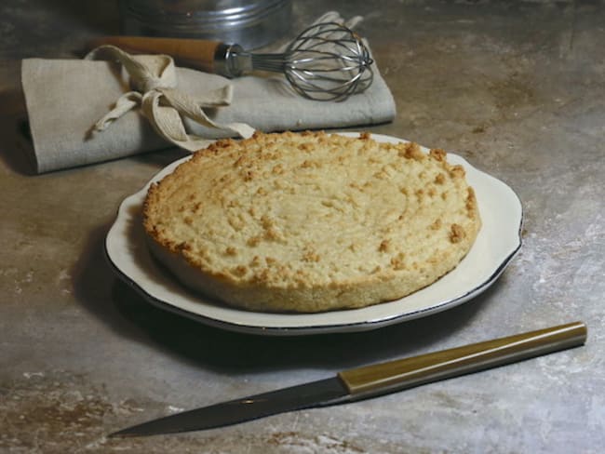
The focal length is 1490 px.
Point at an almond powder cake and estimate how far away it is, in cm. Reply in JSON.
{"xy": [311, 221], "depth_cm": 98.2}
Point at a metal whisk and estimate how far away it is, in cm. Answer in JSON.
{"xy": [299, 61], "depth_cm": 129.7}
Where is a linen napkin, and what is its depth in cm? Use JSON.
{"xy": [181, 94], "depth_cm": 122.0}
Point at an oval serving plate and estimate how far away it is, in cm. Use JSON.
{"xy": [354, 319], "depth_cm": 93.0}
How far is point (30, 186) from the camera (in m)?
1.184
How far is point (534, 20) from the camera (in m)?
1.540
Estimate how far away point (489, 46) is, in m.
1.468
